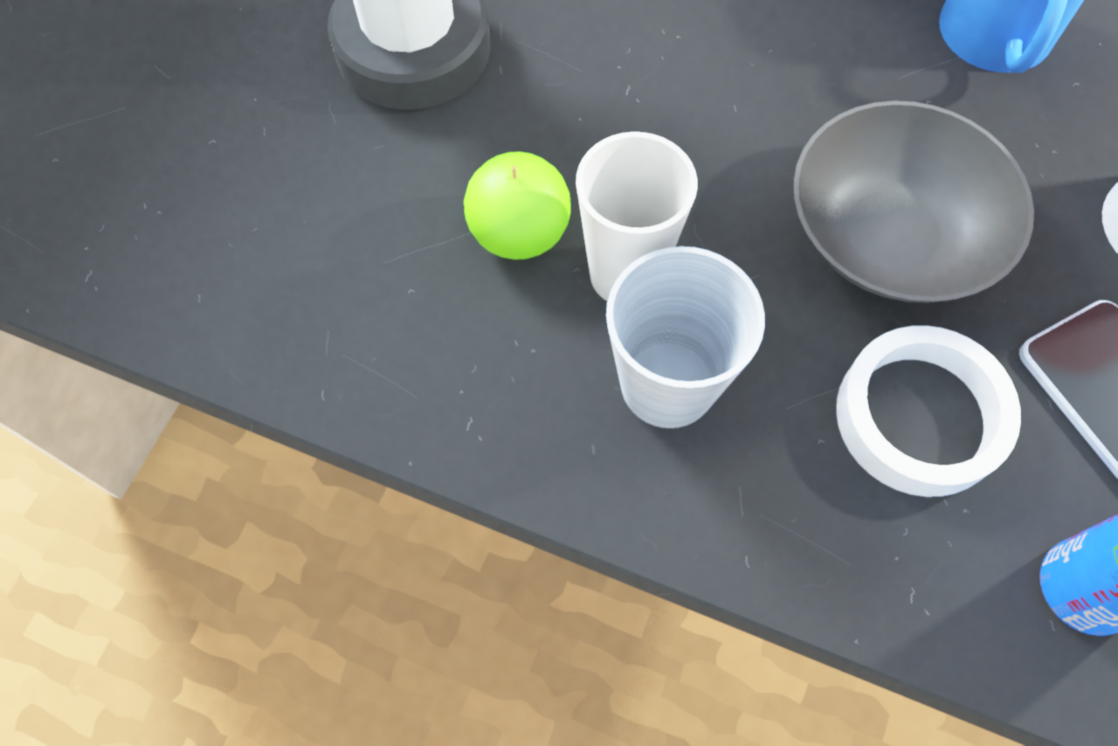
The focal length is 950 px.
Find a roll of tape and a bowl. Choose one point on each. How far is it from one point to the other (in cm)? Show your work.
Roll of tape: pixel (959, 362), depth: about 56.5 cm
Bowl: pixel (913, 202), depth: about 62.1 cm
Gap across the image: about 10.6 cm
Depth gap = 62.1 - 56.5 = 5.6 cm
Distance = sqrt(gap across the image^2 + depth gap^2) = sqrt(10.6^2 + 5.6^2) = 12.0 cm
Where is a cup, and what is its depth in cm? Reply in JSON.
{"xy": [681, 332], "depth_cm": 57.0}
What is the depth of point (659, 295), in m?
0.54
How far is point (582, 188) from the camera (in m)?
0.51
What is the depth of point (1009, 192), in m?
0.59
